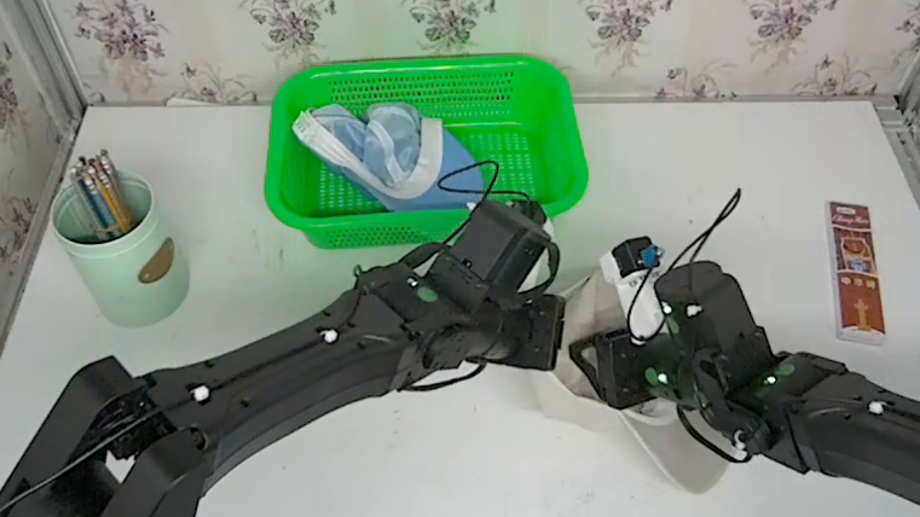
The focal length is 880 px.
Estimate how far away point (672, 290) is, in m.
0.705
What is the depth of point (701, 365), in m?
0.682
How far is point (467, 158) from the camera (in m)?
1.120
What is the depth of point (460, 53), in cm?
120.8
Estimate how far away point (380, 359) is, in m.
0.568
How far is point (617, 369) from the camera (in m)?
0.781
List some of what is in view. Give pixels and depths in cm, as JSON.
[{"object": "red bookmark strip", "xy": [857, 292], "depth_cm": 102.2}, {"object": "coloured pencils bundle", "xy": [105, 201], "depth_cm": 92.3}, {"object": "mint green pencil cup", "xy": [137, 277], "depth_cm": 93.8}]
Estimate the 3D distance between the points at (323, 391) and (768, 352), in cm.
36.4
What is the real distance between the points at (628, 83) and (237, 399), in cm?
86.6
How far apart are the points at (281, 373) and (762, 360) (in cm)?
38.5
